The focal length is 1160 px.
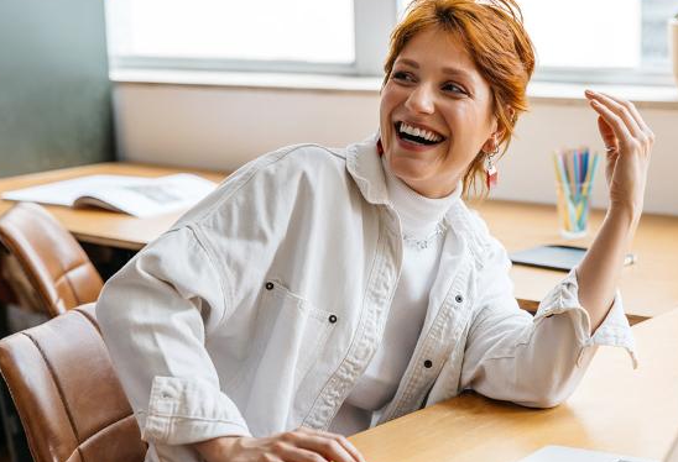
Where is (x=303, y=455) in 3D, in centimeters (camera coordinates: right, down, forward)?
(-4, 24, 123)

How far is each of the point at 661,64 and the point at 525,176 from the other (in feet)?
1.48

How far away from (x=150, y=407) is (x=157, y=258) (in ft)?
0.59

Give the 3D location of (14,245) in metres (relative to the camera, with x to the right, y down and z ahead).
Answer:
(-0.64, 0.03, 2.28)

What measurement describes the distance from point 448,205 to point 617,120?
269 millimetres

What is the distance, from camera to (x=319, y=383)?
155cm

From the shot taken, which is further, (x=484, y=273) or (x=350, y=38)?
(x=350, y=38)

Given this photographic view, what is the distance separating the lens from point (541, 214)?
2.73 metres

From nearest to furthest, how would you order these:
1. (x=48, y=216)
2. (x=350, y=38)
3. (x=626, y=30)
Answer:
(x=48, y=216) < (x=626, y=30) < (x=350, y=38)

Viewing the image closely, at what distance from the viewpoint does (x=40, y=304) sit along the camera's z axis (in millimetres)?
2926

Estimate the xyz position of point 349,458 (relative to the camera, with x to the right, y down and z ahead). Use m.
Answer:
(0.01, 0.24, 1.23)

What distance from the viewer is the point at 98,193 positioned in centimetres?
288

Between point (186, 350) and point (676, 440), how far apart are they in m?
0.63

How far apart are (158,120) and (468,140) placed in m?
2.19

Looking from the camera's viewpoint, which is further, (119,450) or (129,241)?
(129,241)

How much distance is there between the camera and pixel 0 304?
3001mm

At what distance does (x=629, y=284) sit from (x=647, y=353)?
434 mm

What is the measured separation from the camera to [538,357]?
149cm

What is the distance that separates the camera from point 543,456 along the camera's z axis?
4.25ft

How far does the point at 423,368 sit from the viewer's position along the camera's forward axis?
1593 millimetres

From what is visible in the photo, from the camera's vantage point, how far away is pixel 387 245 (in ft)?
5.19

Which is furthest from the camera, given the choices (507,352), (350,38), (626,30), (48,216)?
(350,38)

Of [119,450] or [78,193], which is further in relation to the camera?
[78,193]
